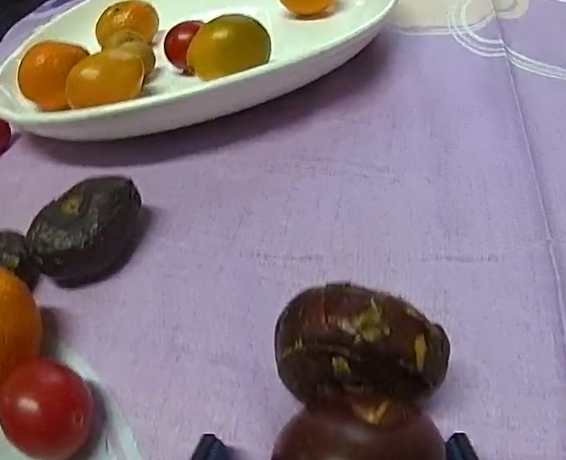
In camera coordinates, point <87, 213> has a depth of seven inches.
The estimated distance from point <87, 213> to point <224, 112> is three inches.
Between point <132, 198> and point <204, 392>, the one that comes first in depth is point <204, 392>.
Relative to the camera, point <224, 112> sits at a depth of nine inches.
